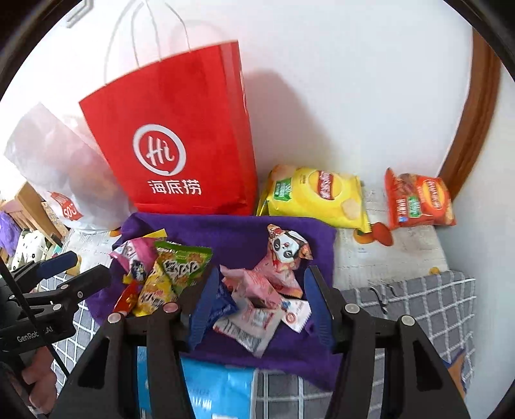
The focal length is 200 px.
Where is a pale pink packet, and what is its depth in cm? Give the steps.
Location: (251, 284)
Endpoints: (220, 267), (281, 302)
Size in pixels = √((281 - 220)² + (302 - 267)²) = 70 px
Actual size ≈ 8.5 cm
Distance = focal length × actual size / size in pixels = 200 × 8.5 / 70 = 24.3 cm
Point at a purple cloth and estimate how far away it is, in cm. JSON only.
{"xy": [238, 240], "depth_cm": 30.6}
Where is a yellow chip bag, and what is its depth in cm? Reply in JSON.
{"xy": [328, 197], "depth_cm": 31.1}
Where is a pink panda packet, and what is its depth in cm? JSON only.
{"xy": [288, 246], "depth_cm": 23.1}
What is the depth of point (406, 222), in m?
0.300
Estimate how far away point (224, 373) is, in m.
0.149
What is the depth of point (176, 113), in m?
0.182
